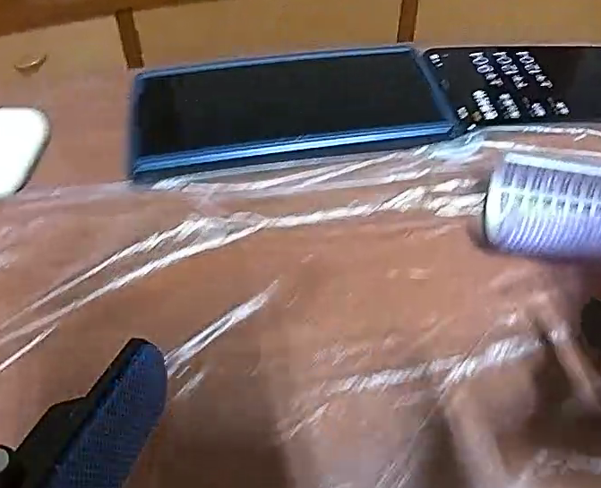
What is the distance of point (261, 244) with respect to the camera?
0.232m

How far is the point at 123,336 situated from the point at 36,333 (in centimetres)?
4.0

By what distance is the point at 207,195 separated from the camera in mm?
244

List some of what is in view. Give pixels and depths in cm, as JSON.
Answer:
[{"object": "blue-cased tablet", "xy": [292, 113], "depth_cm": 25.5}, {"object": "black phone", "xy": [547, 83], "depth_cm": 28.2}]

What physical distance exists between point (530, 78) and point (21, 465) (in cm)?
30.3

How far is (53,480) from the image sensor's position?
0.072 meters

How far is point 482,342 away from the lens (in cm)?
20.3

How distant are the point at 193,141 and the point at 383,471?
160 mm

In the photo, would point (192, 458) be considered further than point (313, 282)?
No

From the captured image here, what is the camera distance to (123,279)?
22.2 cm

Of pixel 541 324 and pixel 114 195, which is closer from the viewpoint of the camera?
pixel 541 324

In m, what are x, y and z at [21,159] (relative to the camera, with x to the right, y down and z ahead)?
(-0.141, -0.039, 0.249)

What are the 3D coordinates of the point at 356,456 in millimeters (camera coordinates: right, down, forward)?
(18, 74, 181)

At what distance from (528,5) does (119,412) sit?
1224mm

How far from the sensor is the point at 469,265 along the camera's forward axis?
22.4cm

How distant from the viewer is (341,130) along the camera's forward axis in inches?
9.79

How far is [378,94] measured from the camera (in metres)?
0.264

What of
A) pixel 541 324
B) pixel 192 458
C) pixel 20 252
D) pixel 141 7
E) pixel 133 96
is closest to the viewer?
pixel 192 458
